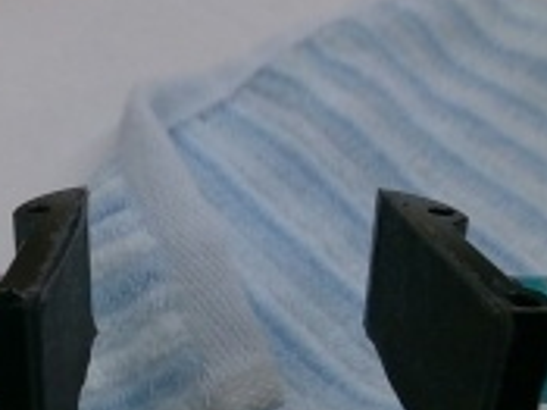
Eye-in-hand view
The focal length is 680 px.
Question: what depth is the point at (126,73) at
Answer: about 202 mm

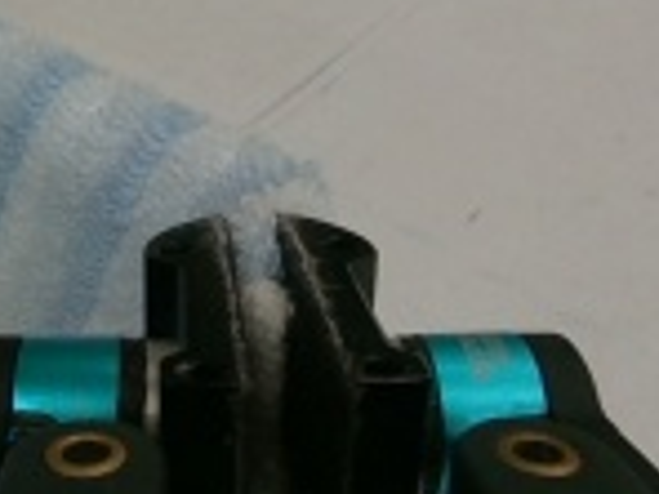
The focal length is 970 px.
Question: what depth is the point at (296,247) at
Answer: about 99 mm

